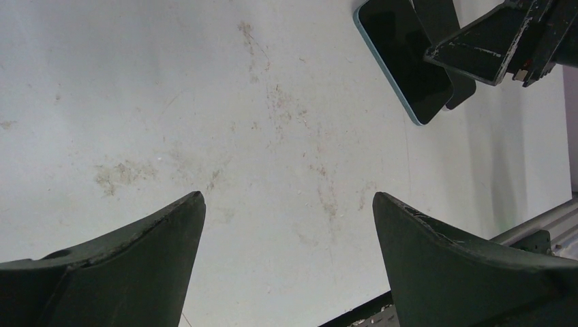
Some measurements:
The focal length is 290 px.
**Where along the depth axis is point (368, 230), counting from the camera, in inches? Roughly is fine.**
About 12 in

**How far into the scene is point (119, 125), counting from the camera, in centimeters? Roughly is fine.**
About 19 cm

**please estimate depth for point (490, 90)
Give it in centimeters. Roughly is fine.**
About 41 cm

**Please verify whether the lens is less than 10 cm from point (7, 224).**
No

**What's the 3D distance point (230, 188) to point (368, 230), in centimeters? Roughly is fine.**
About 15 cm

